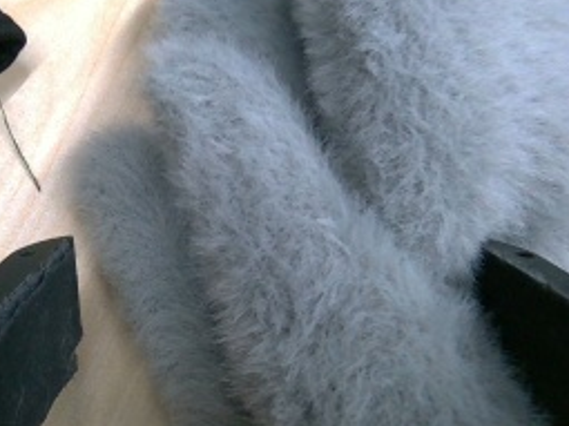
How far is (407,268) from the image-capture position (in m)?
0.09

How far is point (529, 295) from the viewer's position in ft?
0.27

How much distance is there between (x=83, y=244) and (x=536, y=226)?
0.319 ft

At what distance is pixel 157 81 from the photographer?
105 mm

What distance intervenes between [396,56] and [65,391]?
0.311 feet

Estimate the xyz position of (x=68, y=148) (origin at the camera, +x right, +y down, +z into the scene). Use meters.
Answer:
(-0.056, -0.017, 0.120)

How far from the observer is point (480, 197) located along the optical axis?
9.4 cm

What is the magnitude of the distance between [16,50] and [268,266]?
0.09 m

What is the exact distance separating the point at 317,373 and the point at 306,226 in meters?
0.03

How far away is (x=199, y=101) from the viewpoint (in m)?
0.10

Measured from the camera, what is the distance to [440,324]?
0.09 metres

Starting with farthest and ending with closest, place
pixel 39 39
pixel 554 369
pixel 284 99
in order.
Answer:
pixel 39 39 → pixel 284 99 → pixel 554 369

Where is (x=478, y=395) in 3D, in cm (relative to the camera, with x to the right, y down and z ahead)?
(3.1, 2.9, 8.0)

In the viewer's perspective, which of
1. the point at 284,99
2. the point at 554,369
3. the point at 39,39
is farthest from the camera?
the point at 39,39

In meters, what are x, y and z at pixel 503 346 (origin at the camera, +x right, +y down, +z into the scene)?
(0.037, 0.023, 0.087)

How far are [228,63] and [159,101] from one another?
0.02 m

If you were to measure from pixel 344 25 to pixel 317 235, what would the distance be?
4.1 cm

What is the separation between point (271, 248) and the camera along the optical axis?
0.09 metres

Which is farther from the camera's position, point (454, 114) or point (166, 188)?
point (166, 188)

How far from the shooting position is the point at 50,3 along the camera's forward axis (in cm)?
13.7

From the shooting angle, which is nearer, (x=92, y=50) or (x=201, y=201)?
(x=201, y=201)

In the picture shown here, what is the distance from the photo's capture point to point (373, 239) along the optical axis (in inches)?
3.50

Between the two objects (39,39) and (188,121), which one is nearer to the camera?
(188,121)
